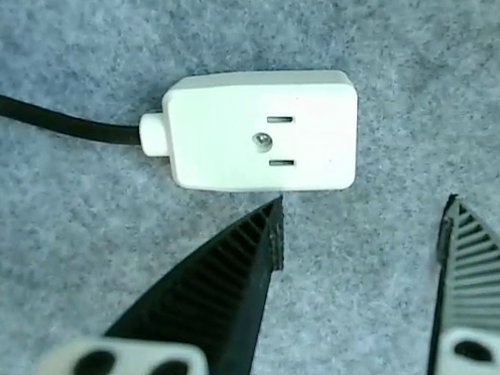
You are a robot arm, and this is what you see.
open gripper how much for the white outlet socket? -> 1.3 inches or so.
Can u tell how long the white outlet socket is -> About 2.3 inches, I think.
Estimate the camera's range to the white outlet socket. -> About 4.6 inches.
